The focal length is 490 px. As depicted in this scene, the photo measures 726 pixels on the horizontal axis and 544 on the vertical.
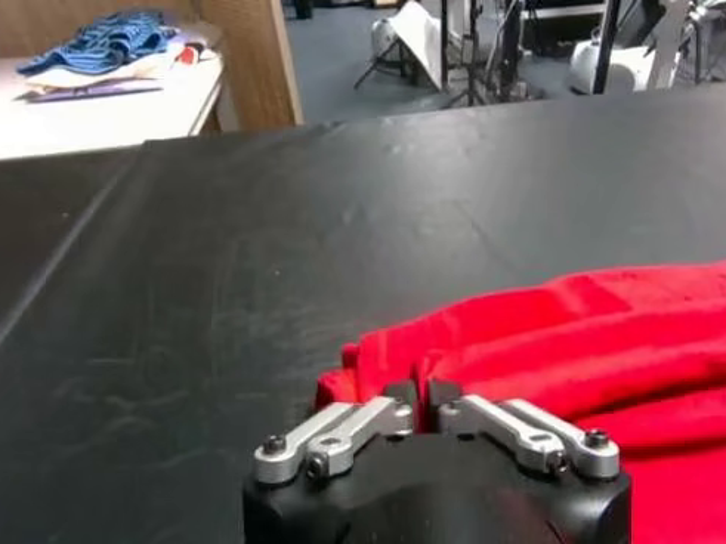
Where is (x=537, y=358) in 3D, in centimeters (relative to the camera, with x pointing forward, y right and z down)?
(25.8, 9.5, 4.7)

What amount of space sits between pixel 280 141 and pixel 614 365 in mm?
444

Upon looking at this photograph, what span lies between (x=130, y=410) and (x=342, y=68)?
375.9cm

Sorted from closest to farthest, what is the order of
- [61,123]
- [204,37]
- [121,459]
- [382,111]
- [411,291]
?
[121,459], [411,291], [61,123], [204,37], [382,111]

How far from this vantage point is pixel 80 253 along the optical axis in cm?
42.3

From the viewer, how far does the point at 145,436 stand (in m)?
0.266

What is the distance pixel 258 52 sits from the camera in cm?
101.5

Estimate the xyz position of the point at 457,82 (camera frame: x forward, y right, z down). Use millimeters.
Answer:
(3191, 634, -1263)

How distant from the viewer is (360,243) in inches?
15.57

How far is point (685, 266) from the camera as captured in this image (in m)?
0.302

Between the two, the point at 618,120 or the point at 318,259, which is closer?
the point at 318,259

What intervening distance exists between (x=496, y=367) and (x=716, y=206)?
0.282 meters

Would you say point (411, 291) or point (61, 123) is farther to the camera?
point (61, 123)

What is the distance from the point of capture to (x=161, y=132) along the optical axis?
669 mm

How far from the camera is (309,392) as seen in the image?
0.278 m

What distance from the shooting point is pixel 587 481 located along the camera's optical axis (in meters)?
0.151

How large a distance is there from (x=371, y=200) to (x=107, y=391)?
0.258 meters

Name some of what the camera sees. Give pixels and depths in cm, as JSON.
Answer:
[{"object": "red T-shirt", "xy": [638, 355], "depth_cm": 24.9}]
